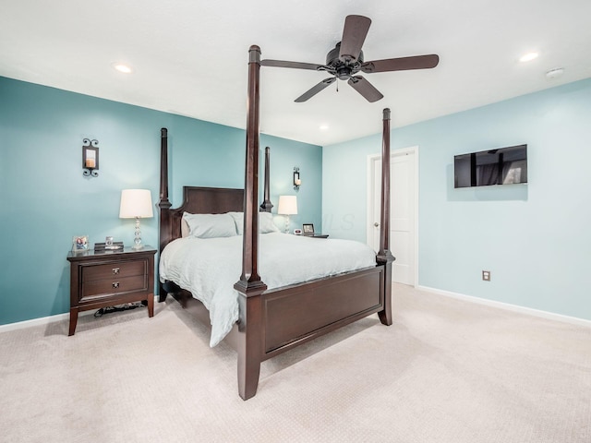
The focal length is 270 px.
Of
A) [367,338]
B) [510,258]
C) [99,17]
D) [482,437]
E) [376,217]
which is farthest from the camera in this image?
[376,217]

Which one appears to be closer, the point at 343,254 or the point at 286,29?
the point at 286,29

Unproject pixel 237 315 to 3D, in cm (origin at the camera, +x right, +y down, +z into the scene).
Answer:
(-38, 61, 179)

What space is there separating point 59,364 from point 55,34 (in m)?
2.53

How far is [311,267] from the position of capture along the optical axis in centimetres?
221

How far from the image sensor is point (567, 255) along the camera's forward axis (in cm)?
295

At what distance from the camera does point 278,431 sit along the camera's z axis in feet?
4.88

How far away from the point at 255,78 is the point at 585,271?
3.74 m

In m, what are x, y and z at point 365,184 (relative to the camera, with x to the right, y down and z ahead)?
(1.24, -0.67, 4.90)

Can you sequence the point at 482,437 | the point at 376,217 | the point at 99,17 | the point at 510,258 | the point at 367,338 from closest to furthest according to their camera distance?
the point at 482,437
the point at 99,17
the point at 367,338
the point at 510,258
the point at 376,217

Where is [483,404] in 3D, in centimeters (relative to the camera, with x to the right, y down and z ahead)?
(115, 112, 168)

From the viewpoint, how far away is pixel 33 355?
2.24m

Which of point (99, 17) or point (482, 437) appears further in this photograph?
point (99, 17)

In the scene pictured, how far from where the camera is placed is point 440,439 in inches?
55.9

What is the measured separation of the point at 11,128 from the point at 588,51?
5348 millimetres

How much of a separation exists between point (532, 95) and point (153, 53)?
398cm

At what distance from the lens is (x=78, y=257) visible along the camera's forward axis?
2.60 metres

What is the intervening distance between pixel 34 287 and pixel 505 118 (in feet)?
18.5

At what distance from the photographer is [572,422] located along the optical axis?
1.54m

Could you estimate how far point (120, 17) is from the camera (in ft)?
6.20

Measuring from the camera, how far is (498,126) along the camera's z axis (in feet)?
11.1

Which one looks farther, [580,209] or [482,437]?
[580,209]

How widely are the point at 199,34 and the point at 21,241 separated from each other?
275 centimetres
